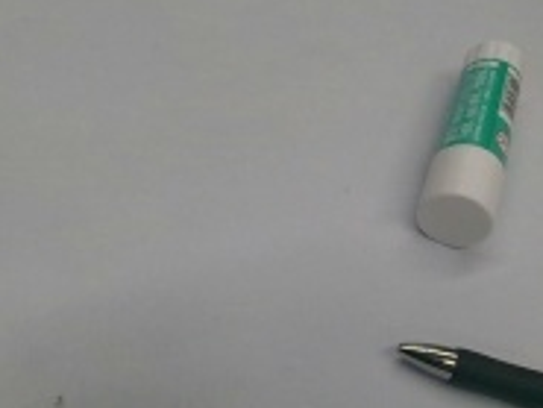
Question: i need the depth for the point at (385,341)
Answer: 20.0 centimetres

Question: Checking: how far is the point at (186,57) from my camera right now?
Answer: 26.8 centimetres

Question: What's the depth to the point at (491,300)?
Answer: 21.6 centimetres

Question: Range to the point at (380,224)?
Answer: 22.9 centimetres

